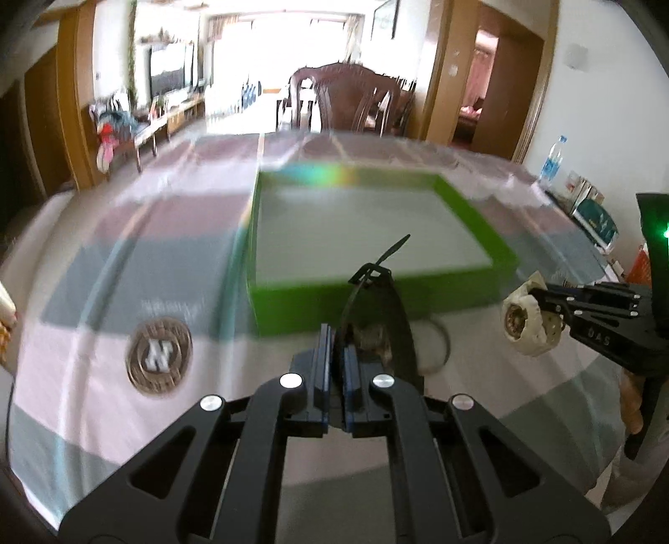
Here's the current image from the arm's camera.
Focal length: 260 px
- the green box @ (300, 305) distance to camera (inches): 7.9
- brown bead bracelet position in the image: Brown bead bracelet not found
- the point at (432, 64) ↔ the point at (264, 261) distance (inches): 93.7
